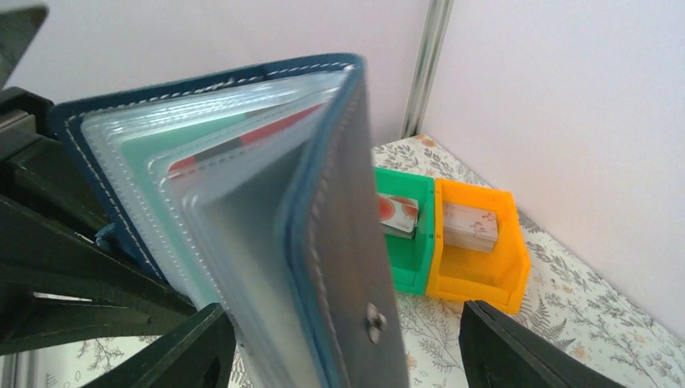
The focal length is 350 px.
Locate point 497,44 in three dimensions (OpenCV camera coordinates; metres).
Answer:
(0.251, -0.249, 0.560)

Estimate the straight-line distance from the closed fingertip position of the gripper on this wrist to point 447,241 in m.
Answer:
0.469

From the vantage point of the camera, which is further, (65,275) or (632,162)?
(632,162)

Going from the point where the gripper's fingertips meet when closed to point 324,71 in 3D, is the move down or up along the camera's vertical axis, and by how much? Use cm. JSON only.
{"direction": "up", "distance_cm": 6.4}

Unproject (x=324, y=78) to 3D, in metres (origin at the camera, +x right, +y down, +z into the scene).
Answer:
(-0.005, -0.028, 0.082)

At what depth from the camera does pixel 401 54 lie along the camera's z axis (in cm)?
65.7

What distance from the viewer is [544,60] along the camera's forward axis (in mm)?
504

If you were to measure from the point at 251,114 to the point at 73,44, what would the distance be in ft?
1.519

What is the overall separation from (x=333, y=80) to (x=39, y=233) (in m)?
0.099

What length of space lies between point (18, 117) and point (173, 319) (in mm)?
96

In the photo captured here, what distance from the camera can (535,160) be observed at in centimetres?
56.7

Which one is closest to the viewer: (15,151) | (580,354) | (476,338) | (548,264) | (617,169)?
(476,338)

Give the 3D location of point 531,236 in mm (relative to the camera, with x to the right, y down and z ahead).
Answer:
(312, 65, 575)

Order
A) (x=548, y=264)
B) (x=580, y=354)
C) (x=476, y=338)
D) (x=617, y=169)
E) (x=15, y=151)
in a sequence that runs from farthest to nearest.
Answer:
(x=548, y=264), (x=617, y=169), (x=580, y=354), (x=15, y=151), (x=476, y=338)

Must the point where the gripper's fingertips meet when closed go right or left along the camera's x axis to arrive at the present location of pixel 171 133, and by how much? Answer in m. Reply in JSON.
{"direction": "left", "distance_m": 0.045}

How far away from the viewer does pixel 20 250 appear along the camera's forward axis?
9.9cm

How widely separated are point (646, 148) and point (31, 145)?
1.894 feet

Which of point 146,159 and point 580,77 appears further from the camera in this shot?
point 580,77

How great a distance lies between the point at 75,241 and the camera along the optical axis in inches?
4.29

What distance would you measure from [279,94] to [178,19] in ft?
1.494

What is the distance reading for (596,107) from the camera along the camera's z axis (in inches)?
18.24

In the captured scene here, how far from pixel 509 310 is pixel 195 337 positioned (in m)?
0.452

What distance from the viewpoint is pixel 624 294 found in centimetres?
50.5

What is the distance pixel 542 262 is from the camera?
53.7 cm

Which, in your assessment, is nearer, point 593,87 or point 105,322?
point 105,322

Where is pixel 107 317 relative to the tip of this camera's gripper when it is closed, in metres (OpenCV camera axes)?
(-0.089, 0.011, 0.032)

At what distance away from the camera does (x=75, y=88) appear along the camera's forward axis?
43.2 centimetres
